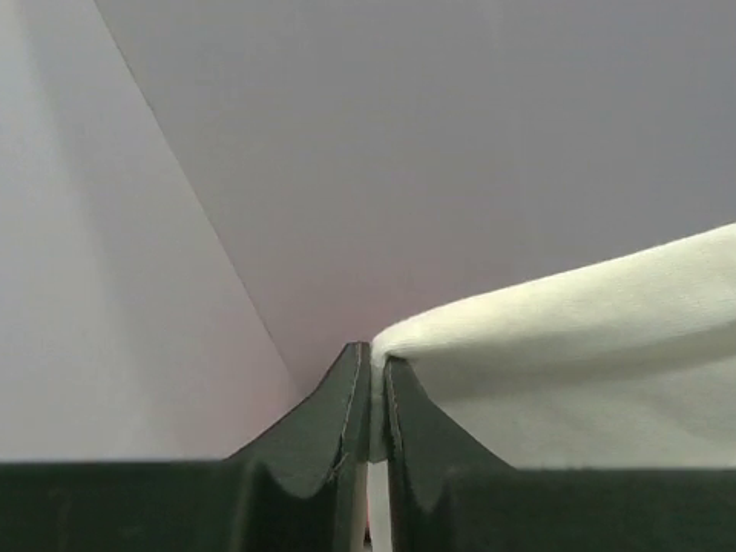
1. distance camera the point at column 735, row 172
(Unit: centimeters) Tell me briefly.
About 68.3 centimeters.
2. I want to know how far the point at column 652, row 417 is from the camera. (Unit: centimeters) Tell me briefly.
I'd estimate 14.3 centimeters.
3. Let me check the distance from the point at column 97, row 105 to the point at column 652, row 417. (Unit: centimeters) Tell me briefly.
55.4 centimeters
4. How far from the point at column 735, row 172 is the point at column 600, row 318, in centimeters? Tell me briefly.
68.0 centimeters or so.
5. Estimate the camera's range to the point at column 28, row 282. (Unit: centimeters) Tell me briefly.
Close to 41.5 centimeters.
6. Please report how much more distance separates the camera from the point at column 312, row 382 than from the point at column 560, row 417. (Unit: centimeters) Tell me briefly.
72.0 centimeters behind.
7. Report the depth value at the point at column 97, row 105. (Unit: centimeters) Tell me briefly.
Looks like 55.5 centimeters.
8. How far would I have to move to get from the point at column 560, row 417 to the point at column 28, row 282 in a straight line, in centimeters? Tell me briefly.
Estimated: 39.0 centimeters.
